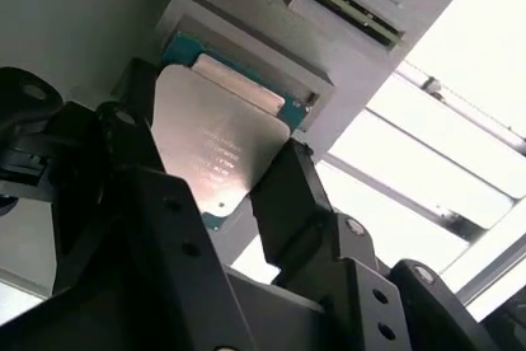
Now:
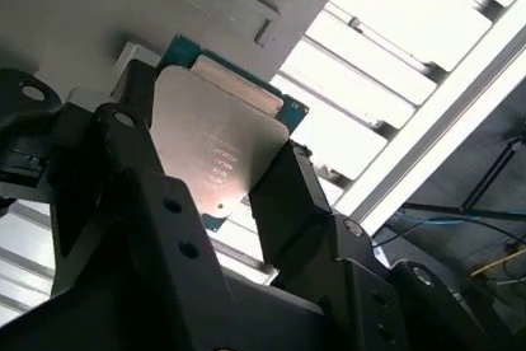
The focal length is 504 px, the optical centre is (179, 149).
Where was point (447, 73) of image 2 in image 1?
out of view
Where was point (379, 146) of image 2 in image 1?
[456, 249]
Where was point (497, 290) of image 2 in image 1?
[518, 314]
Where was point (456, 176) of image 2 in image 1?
hidden
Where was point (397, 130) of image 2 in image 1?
[483, 230]
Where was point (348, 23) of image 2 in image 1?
[423, 86]
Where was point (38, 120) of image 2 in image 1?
on the gripper
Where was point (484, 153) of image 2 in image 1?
hidden
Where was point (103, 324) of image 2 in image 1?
on the gripper
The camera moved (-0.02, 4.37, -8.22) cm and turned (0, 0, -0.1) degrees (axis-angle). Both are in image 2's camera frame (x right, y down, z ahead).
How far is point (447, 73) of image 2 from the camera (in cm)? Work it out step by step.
Match in image 1: out of view, so can't triangulate
Depth ≈ 26.8 cm
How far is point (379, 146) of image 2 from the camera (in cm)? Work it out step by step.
Match in image 1: (456, 249)
Lens distortion: small
Corrected for the turn = (456, 249) rotated by (0, 0, 0.1) degrees = (456, 249)
Shift in y = 249 − 146 = 103 px
Pixels from centre = 249 − 149 = 100 px
Depth = (focal length × move down − pixels from centre × move ahead) / shift = (504 × 4.37 − 100 × (-8.22)) / 103 = (2202.48 − (-822)) / 103 = 3024.48 / 103 = 29.4 cm
